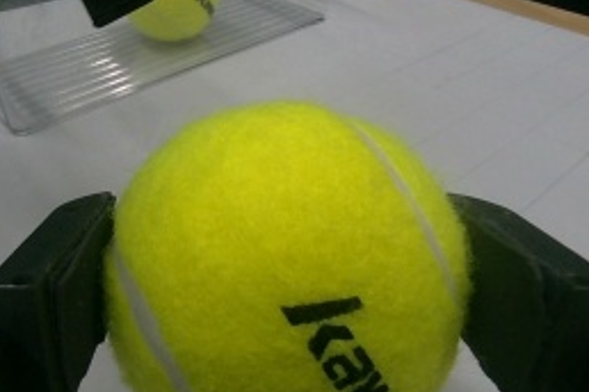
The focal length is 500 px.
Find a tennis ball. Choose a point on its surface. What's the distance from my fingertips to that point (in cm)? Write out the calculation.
Where the fingertips would meet: pixel (275, 242), depth: about 11.2 cm
Tennis ball: pixel (286, 276), depth: about 5.7 cm
Ahead = object depth - fingertip depth = 5.7 - 11.2 = -5.5 cm
Right of the fingertips: about -0.3 cm
Down from the fingertips: about 0.1 cm
Distance = sqrt(ahead^2 + right^2 + down^2) = sqrt((-5.5)^2 + (-0.3)^2 + 0.1^2) = 5.5 cm
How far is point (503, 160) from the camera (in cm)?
24.6
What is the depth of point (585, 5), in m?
1.491
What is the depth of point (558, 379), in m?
0.068
